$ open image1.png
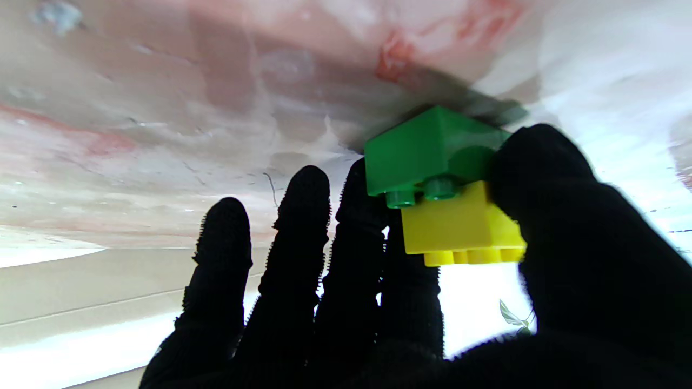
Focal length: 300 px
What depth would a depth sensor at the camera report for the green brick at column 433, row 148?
about 76 mm
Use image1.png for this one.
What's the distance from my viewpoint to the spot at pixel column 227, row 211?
about 112 mm
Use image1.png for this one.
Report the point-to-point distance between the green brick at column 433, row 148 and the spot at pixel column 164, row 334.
about 429 mm
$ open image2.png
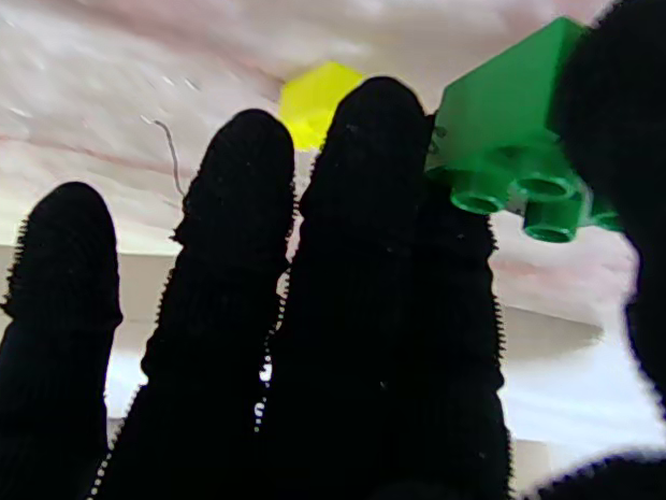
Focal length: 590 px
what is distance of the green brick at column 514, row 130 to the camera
about 101 mm
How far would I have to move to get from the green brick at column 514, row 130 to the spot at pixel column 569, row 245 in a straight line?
about 300 mm
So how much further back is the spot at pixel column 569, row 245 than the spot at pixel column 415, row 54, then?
about 188 mm
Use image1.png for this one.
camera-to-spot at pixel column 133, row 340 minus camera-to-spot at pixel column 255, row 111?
about 272 mm
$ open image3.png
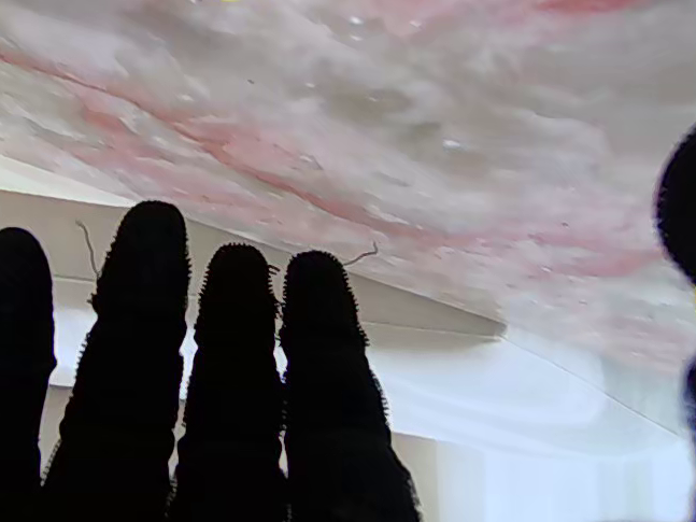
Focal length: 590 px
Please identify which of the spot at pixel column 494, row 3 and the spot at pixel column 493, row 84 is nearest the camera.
the spot at pixel column 494, row 3
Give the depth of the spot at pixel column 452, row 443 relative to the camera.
about 597 mm
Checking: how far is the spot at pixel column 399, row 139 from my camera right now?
about 275 mm
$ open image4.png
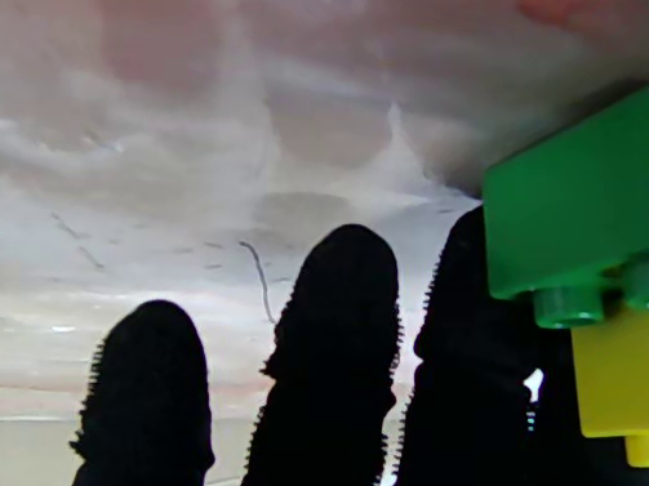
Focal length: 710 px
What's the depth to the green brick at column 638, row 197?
about 75 mm
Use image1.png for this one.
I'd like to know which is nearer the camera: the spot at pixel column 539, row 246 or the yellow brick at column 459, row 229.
the spot at pixel column 539, row 246
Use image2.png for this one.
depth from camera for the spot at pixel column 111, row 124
about 292 mm
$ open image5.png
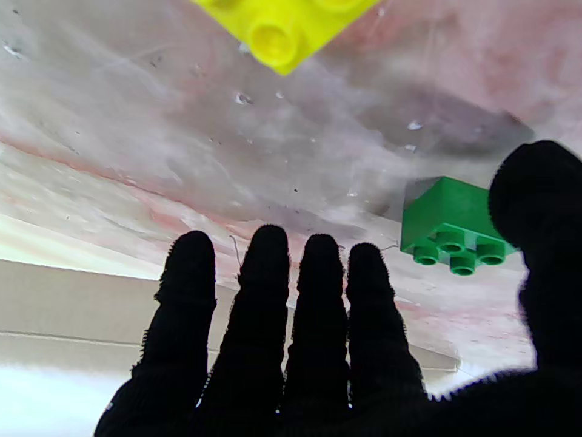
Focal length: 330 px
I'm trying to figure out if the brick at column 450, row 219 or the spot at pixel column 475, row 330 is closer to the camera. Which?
the brick at column 450, row 219
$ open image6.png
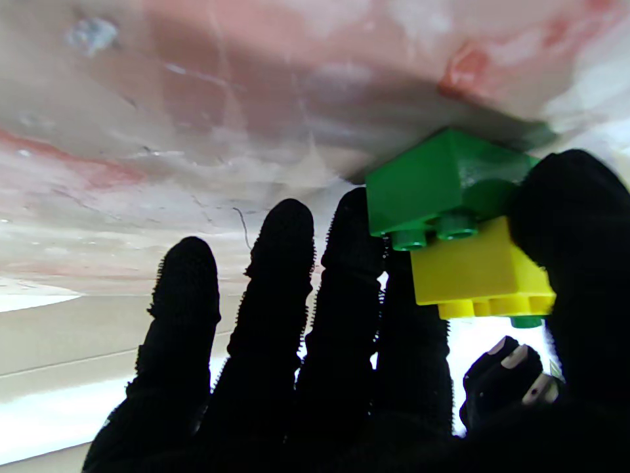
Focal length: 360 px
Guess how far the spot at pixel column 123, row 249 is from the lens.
about 198 mm
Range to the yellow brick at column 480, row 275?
about 82 mm
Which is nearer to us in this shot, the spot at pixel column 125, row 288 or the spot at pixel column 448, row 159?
the spot at pixel column 448, row 159
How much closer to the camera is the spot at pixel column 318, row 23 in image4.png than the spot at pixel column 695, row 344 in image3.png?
487 mm
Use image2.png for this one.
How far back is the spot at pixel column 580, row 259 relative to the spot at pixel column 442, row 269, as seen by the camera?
about 290 mm
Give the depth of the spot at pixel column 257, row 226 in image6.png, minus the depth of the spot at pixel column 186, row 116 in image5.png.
36 mm
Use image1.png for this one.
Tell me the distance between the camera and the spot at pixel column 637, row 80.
about 78 mm
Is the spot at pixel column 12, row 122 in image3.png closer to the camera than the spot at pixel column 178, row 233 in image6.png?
no
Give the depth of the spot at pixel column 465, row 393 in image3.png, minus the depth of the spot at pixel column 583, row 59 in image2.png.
518 mm
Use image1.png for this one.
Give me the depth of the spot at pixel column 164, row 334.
about 373 mm
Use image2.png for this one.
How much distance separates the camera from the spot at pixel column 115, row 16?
about 192 mm
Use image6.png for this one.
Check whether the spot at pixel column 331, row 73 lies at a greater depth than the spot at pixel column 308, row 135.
no
